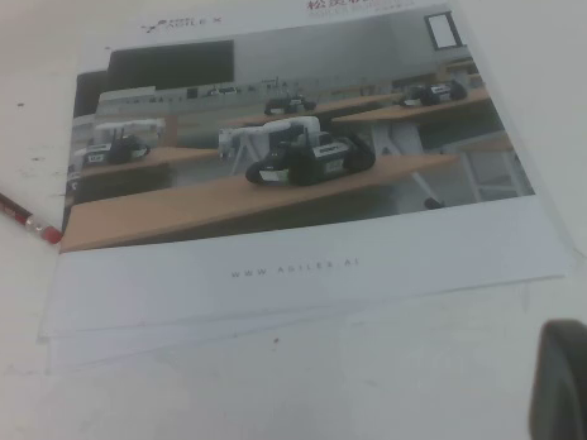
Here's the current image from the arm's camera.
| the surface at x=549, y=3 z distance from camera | 459 millimetres |
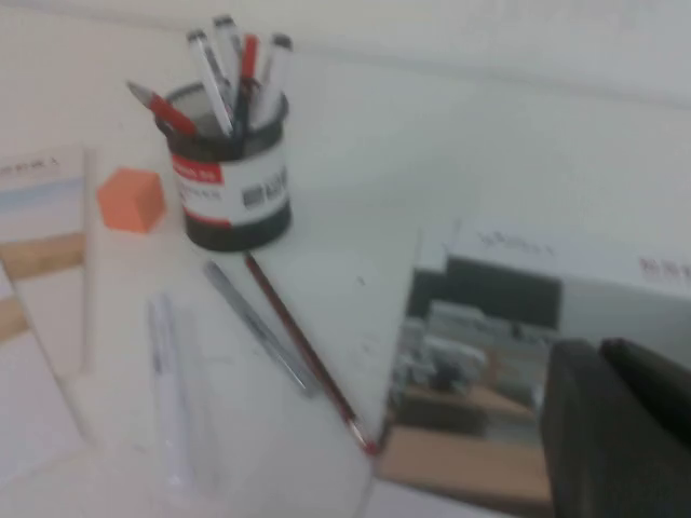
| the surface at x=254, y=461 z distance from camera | 351 millimetres |
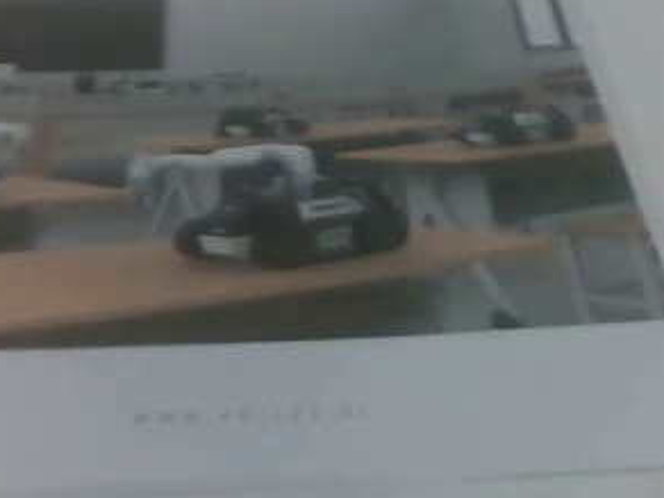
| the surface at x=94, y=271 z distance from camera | 364 millimetres |
